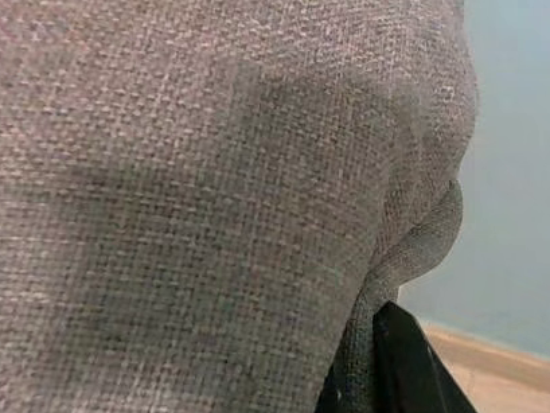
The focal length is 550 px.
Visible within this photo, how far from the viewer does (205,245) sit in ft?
0.202

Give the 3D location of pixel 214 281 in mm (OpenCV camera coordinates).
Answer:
(-7, 8, 61)

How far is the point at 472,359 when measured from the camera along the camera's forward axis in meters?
0.724

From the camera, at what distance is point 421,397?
7.3 cm

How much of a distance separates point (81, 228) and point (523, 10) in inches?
13.34

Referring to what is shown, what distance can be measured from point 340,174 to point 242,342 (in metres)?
0.024

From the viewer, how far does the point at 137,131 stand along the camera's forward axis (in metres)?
0.063

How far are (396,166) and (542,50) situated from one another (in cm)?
32.4

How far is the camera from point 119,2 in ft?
0.222

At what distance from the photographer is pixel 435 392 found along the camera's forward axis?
74 mm

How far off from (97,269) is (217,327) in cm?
1.5

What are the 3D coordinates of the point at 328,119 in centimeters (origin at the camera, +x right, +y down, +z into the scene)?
(0.7, -1.1, 6.9)

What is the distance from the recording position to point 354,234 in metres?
0.069

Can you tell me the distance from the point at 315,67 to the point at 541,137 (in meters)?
0.387

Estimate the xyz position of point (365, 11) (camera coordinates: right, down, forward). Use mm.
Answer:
(12, -27, 75)

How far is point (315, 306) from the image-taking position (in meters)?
0.064

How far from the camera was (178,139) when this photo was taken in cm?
6.3
